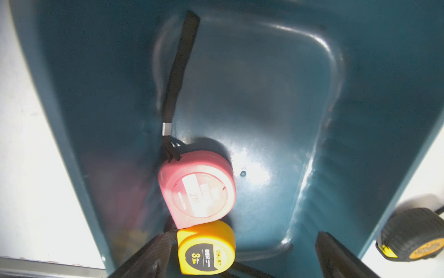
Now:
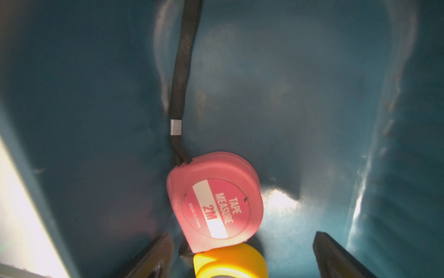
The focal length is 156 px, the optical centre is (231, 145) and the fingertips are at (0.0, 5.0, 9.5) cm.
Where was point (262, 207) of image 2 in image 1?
[235, 194]
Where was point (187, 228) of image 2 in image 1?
[174, 210]
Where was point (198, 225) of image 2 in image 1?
[184, 208]
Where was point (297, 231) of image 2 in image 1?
[258, 210]
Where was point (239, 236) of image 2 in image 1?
[216, 215]
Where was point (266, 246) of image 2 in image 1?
[235, 222]
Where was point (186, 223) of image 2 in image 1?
[174, 207]
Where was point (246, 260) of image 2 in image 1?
[220, 232]
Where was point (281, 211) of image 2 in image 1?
[248, 196]
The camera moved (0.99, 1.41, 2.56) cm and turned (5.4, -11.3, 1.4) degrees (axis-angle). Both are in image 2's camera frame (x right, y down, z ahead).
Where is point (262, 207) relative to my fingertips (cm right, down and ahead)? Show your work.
Same point in image 1: (235, 194)
Lens distortion: small
Corrected for the turn = (235, 194) rotated by (-5.4, 11.3, -1.4) degrees = (269, 212)
Shift in x = 269 - 262 = 7 px, too small to triangulate
Estimated depth ~ 10.5 cm
Right of the camera ~ 2.1 cm
Down from the camera ~ 3.9 cm
From the fingertips = (right, down, depth) - fingertips = (2.1, 3.9, 10.5) - (0.0, 5.0, 9.5) = (2.1, -1.1, 1.0) cm
If I closed now, would that point be between the fingertips? maybe
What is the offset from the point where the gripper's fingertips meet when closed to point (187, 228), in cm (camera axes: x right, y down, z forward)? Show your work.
Same point in image 1: (174, 210)
Lens distortion: small
Corrected for the turn = (174, 210) rotated by (-5.4, 11.3, -1.4) degrees = (207, 225)
Shift in x = 207 - 187 = 20 px
Pixels from centre = 207 - 231 = -24 px
Depth = (focal length * move right - pixels from centre * move ahead) / shift = (156 * 0.99 - (-24) * 2.56) / 20 = (154.44 - (-61.44)) / 20 = 215.88 / 20 = 10.8 cm
Right of the camera ~ -3.1 cm
Down from the camera ~ 5.4 cm
From the fingertips = (right, down, depth) - fingertips = (-3.1, 5.4, 10.8) - (0.0, 5.0, 9.5) = (-3.1, 0.4, 1.3) cm
If I closed now, would that point be between the fingertips? maybe
